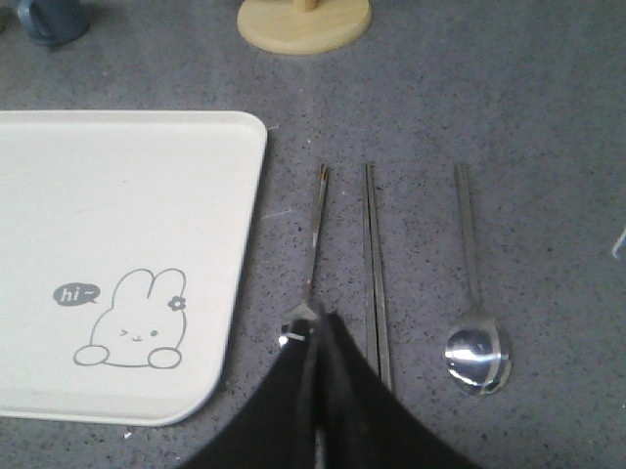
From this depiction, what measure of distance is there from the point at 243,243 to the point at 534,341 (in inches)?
7.70

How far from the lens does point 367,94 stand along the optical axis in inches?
17.69

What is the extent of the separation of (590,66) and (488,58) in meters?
0.091

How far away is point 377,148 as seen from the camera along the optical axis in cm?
40.3

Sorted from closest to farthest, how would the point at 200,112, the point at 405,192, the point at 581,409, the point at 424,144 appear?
the point at 581,409
the point at 405,192
the point at 424,144
the point at 200,112

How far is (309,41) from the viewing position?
0.494 metres

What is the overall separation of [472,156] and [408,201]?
7.2 cm

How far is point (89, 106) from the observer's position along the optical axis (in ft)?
1.522

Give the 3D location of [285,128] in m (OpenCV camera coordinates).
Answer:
(-0.022, -0.084, 0.426)

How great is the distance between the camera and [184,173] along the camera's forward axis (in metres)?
0.399

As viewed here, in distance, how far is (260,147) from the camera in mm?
406

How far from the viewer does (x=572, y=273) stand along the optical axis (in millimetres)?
318

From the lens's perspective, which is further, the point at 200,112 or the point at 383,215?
the point at 200,112

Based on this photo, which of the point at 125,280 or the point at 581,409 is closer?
the point at 581,409

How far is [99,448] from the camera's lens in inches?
10.57

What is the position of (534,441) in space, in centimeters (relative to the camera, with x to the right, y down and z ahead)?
(11.9, 11.5, 25.7)

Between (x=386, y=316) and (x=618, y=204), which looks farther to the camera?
(x=618, y=204)

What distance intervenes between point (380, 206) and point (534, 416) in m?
0.168

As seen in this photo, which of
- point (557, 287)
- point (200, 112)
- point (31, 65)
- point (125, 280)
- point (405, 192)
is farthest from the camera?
point (31, 65)

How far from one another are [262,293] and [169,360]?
7.0 centimetres

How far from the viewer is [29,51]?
20.94 inches

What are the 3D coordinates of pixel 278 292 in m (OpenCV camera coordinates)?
(-0.021, 0.047, 0.323)

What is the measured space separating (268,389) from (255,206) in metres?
0.295
